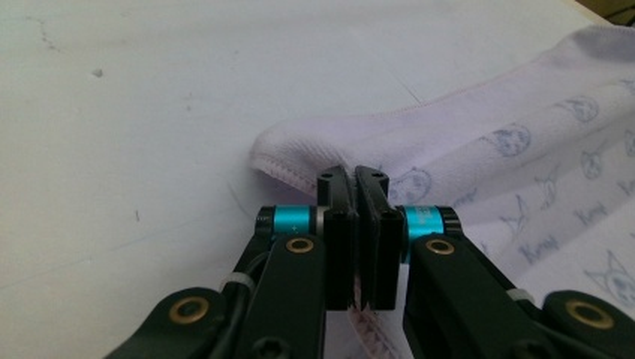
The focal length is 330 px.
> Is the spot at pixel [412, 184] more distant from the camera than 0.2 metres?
No
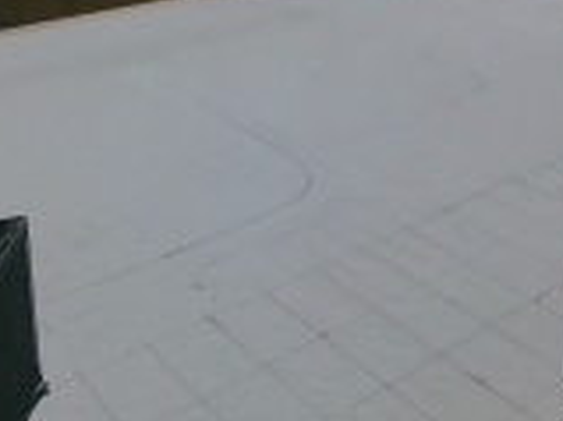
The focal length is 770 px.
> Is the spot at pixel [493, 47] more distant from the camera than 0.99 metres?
No
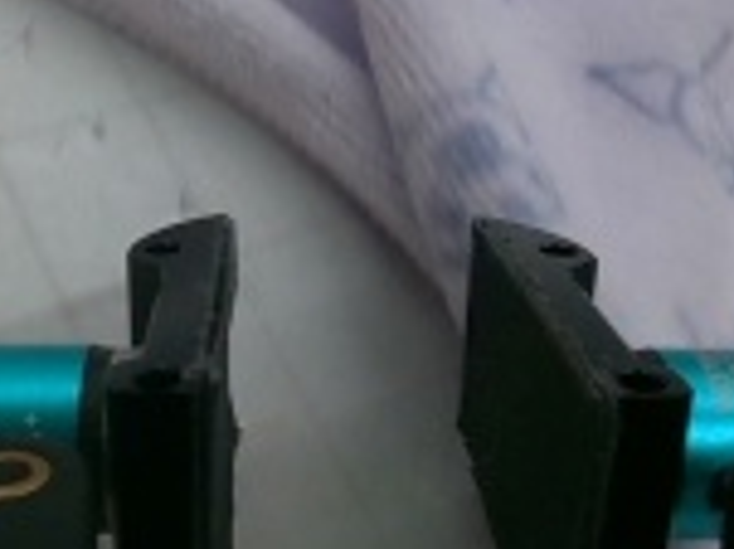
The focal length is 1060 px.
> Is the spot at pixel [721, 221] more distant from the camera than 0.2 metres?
No
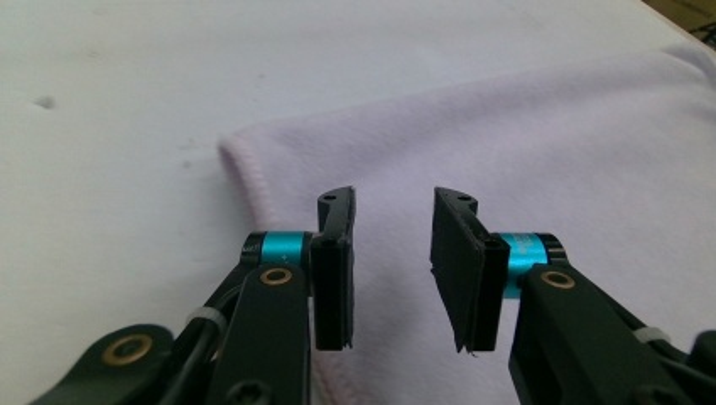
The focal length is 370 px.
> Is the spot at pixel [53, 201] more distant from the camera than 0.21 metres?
No
